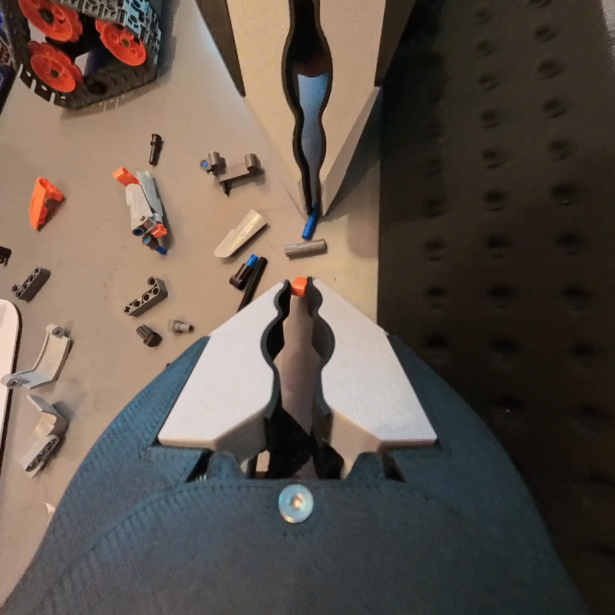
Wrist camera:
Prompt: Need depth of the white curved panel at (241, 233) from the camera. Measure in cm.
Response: approximately 17.6 cm

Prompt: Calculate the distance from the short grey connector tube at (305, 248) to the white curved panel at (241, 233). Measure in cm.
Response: approximately 4.5 cm

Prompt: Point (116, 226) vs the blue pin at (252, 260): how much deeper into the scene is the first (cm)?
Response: approximately 4.5 cm

